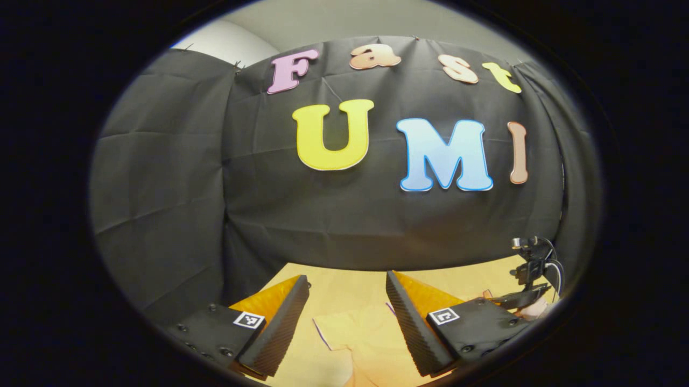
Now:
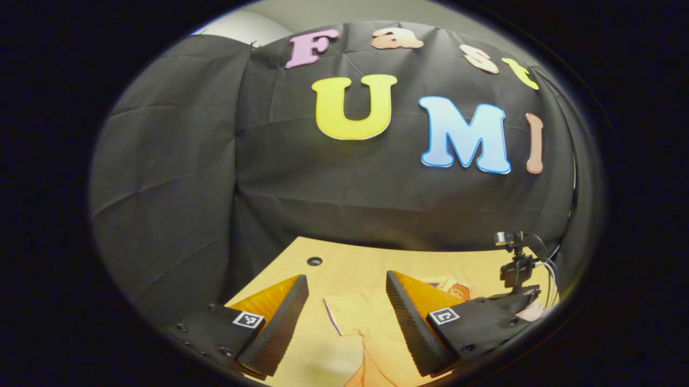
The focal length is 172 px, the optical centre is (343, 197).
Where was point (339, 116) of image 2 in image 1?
[319, 146]
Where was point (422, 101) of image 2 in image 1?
[399, 124]
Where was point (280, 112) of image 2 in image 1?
[264, 141]
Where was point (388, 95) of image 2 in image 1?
[366, 122]
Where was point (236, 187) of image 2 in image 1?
[225, 216]
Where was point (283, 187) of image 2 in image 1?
[270, 217]
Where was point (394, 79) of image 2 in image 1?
[371, 104]
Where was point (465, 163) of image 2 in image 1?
[445, 185]
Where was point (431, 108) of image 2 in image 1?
[408, 132]
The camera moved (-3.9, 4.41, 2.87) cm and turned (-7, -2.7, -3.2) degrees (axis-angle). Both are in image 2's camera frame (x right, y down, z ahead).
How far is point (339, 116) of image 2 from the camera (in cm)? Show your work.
Match in image 1: (319, 146)
Lens distortion: too large to triangulate
Depth ~ 66.5 cm
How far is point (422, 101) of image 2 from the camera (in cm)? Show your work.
Match in image 1: (399, 124)
Lens distortion: too large to triangulate
Depth ~ 54.2 cm
